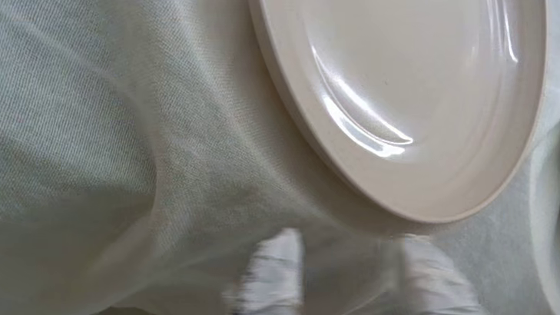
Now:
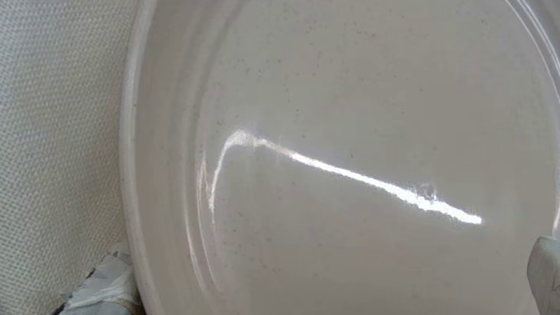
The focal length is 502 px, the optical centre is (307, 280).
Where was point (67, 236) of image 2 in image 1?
out of view
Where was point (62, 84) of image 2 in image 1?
out of view
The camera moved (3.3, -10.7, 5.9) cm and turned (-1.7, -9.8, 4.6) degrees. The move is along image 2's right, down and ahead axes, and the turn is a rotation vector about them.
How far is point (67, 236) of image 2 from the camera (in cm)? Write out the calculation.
Same point in image 1: out of view, so can't triangulate
Depth ≈ 10.1 cm
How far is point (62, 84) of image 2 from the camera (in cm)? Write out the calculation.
Same point in image 1: out of view, so can't triangulate
Depth ≈ 9.7 cm
